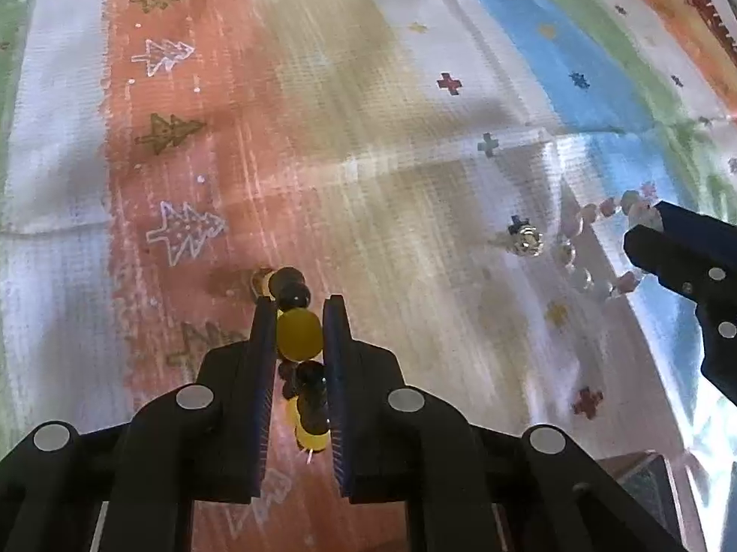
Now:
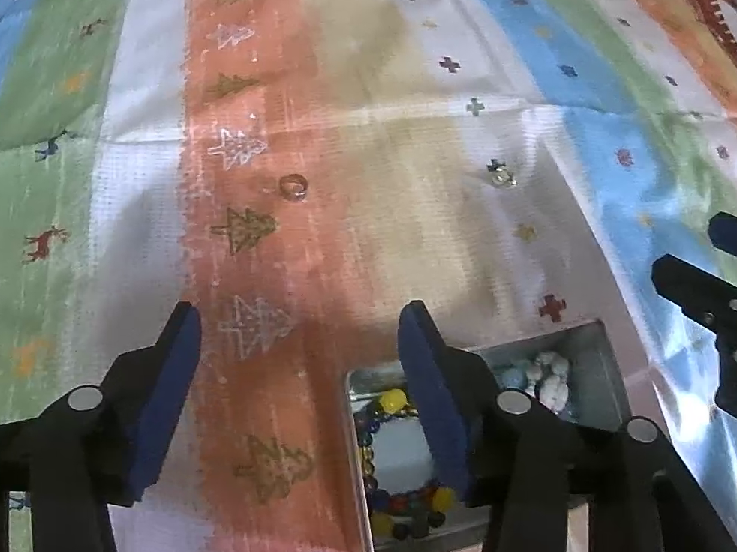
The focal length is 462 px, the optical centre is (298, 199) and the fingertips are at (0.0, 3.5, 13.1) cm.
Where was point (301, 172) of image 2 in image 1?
[274, 261]
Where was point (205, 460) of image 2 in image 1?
out of view
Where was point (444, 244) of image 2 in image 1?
[466, 344]
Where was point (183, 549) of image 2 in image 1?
out of view
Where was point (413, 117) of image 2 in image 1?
[415, 167]
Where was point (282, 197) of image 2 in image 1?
[252, 302]
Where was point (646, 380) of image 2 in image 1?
[681, 467]
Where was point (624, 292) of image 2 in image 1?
[660, 369]
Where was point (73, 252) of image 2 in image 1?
out of view
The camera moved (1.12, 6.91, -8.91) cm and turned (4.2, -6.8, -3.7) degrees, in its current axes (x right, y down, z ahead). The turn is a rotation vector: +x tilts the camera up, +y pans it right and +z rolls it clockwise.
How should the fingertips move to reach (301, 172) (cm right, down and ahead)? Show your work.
Match in image 1: (274, 261)
Lens distortion: small
Corrected for the turn = (274, 261) rotated by (-4.2, 6.8, 3.7) degrees = (324, 296)
Parallax in y = 296 - 172 = 124 px
Pixels from centre = 296 - 199 = 97 px
Depth = (focal length * move down - pixels from centre * move ahead) / parallax = (462 * 6.91 - 97 * (-8.91)) / 124 = (3192.42 - (-864.27)) / 124 = 4056.69 / 124 = 32.7 cm
Right of the camera = (x - centre x) * depth / focal length = (301 - 298) * 32.7 / 462 = 0.2 cm
Down from the camera = (y - centre y) * depth / focal length = (172 - 199) * 32.7 / 462 = -1.9 cm
From the fingertips = (right, down, depth) - fingertips = (0.2, -1.9, 32.7) - (0.0, 3.5, 13.1) = (0.2, -5.4, 19.6) cm
Between the fingers? no
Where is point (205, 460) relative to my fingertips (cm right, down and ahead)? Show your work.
Match in image 1: out of view, so can't triangulate
Estimated depth ≈ 20.8 cm
Right of the camera ≈ -4.8 cm
Down from the camera ≈ 13.5 cm
From the fingertips = (right, down, depth) - fingertips = (-4.8, 13.5, 20.8) - (0.0, 3.5, 13.1) = (-4.8, 10.0, 7.7) cm
Between the fingers? no
